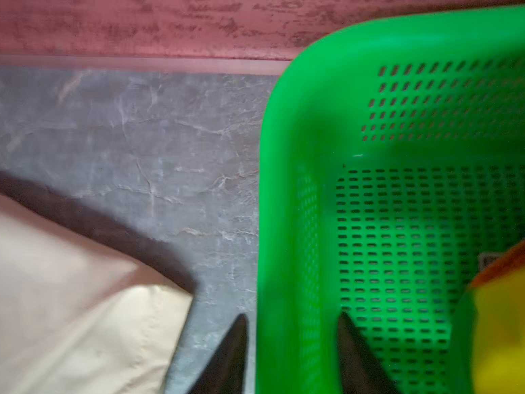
Question: If the camera pans right, does the beige cloth at [77, 316] leave the frame earlier or later than whatever is at the centre right now?
Answer: earlier

Question: If the camera turned toward the beige cloth at [77, 316] and badly overshot, from which edge of the view would the beige cloth at [77, 316] leave, left or right?
Answer: right

